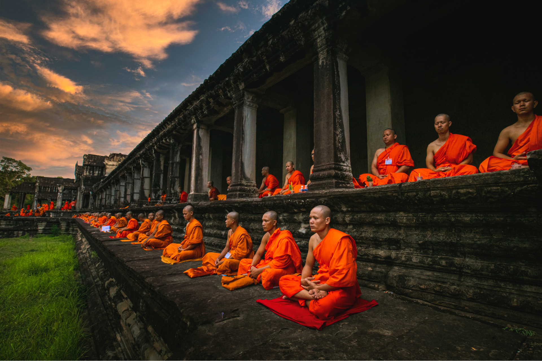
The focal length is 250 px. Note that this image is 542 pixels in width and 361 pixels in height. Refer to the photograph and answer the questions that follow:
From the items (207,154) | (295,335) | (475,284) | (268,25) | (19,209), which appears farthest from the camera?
(19,209)

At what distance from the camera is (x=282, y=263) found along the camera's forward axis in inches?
118

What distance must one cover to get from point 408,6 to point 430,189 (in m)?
4.64

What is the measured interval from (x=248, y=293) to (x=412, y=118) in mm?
6124

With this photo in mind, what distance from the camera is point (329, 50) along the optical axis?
4.18 m

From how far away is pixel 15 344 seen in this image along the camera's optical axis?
9.16ft

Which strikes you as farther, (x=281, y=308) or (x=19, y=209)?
(x=19, y=209)

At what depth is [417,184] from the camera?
2.44 meters

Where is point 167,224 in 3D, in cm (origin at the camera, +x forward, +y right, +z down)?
(629, -256, 109)

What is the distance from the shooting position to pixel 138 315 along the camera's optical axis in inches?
104

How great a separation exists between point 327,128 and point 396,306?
8.90ft

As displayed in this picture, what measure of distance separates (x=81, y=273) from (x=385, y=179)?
7.59m

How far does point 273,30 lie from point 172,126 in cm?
650

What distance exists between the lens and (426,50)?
20.5 ft

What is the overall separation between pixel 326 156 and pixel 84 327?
416cm

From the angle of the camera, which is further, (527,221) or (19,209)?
(19,209)

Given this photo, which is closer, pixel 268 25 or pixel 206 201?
pixel 268 25

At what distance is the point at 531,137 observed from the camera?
2.68 m

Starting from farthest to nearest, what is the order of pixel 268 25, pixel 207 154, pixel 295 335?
pixel 207 154
pixel 268 25
pixel 295 335

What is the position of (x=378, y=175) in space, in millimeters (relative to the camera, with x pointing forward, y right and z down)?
(4188, 1774, -82)

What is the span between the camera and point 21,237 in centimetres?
1548

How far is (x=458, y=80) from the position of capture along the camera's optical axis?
574cm

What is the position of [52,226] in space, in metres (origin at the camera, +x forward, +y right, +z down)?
(18.19, -15.70, 3.29)
